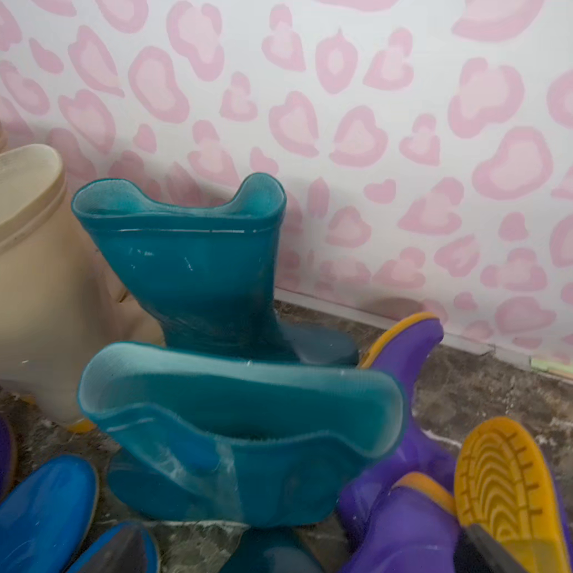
Q: What is the Euclidean distance from the gripper fingertips to the purple boot at (400, 350)? [millimeters] Roughly is fine. Just the number.
A: 369
Q: Should the TCP slide left or right to align with the toppled teal boot at (244, 473)?
A: left
Q: What's the forward offset of the toppled teal boot at (244, 473) from the fingertips along the tool axis? [millimeters] Roughly is fine. Just the number.
A: 88
